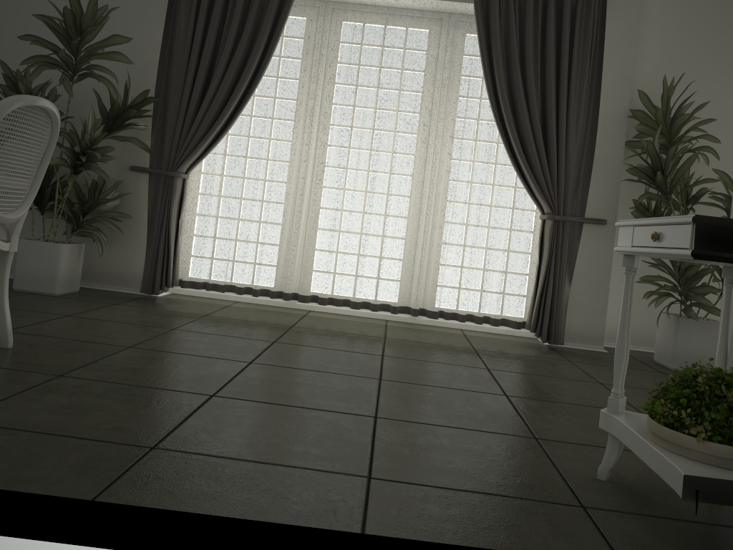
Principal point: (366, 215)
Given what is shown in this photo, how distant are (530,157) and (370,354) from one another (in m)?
1.89

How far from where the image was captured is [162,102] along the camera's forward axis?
15.5ft

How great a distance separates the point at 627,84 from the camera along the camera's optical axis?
4.75 m

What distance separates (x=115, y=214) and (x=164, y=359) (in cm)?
214

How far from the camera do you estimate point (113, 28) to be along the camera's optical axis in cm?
495

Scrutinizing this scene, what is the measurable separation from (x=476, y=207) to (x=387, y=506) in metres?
3.29

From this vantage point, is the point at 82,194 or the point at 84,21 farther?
the point at 82,194

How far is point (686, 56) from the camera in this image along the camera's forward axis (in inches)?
198

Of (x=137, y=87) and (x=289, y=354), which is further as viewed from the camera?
(x=137, y=87)

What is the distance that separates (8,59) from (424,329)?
388cm

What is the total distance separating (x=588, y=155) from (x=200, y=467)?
12.2 ft

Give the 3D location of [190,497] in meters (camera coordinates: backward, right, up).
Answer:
(-1.50, -0.42, -0.67)

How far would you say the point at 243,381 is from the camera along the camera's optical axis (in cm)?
262

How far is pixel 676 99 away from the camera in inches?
198

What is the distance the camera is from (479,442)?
217 cm

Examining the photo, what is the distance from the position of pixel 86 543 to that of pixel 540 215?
12.0ft

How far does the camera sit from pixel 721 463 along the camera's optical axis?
4.96 ft

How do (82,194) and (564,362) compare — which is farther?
(82,194)

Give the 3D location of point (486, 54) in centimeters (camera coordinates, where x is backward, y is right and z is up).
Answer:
(-457, 87, 116)

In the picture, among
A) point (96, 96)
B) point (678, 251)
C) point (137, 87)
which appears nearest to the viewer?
point (678, 251)

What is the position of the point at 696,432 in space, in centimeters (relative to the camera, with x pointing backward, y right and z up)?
(-153, 80, -53)

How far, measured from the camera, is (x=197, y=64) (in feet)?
15.4

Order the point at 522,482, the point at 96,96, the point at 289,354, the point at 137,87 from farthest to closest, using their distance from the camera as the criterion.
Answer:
the point at 137,87
the point at 96,96
the point at 289,354
the point at 522,482
